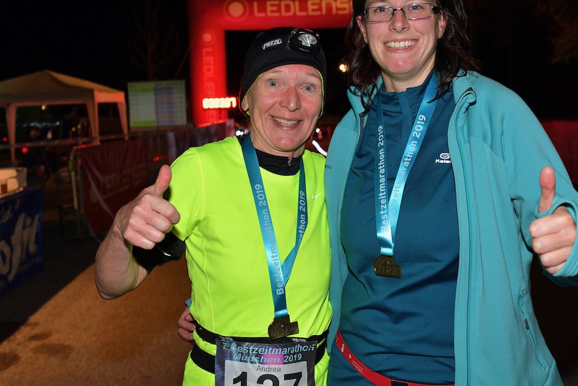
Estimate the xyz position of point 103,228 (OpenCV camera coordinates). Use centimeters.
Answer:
(-282, 54, 875)

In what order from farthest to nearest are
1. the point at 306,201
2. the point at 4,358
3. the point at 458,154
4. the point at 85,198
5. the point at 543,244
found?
the point at 85,198 > the point at 4,358 > the point at 306,201 > the point at 458,154 > the point at 543,244

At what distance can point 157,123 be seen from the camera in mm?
17707

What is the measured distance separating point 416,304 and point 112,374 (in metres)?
3.12

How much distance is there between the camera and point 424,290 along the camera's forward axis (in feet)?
6.03

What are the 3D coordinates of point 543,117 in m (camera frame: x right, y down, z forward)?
(15.28, -4.50, 33.87)

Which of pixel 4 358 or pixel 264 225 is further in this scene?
pixel 4 358

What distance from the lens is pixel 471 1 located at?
60.0 feet

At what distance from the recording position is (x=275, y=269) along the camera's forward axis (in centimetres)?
199

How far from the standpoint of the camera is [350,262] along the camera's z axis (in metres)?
2.05

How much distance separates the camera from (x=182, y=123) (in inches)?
688

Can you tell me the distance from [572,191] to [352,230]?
0.72 metres

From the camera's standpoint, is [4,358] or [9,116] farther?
[9,116]

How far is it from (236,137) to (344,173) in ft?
1.49

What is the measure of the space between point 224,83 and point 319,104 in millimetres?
16172

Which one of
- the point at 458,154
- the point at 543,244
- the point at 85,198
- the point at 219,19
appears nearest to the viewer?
the point at 543,244

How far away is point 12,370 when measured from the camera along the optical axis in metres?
4.39

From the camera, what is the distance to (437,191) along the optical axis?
6.07 ft

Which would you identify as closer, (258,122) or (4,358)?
(258,122)

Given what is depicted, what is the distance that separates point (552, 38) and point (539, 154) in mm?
28715

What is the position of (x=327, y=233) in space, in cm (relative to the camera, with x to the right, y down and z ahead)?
(15, 16, 224)

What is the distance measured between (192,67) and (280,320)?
16784mm

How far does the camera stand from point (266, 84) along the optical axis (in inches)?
87.5
